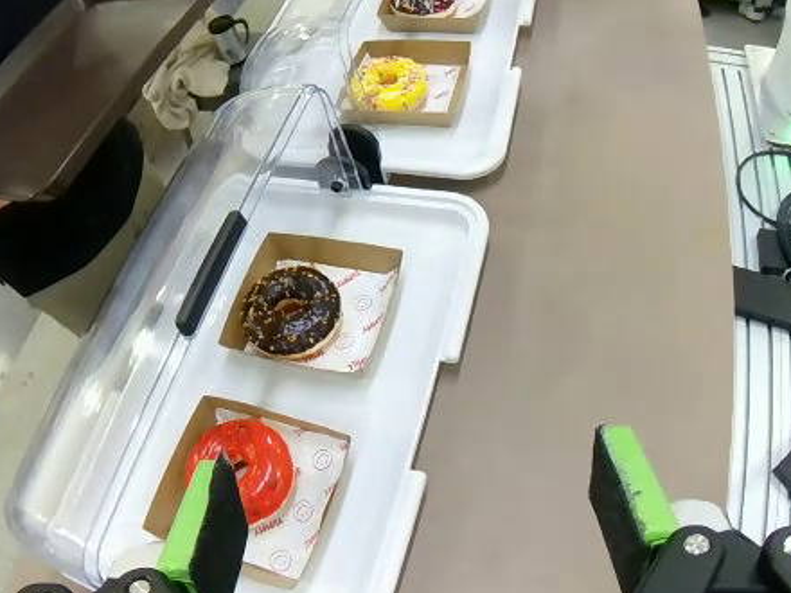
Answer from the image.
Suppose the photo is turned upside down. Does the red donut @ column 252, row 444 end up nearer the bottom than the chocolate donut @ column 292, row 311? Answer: no
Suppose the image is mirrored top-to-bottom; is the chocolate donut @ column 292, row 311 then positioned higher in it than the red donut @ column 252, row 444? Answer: no
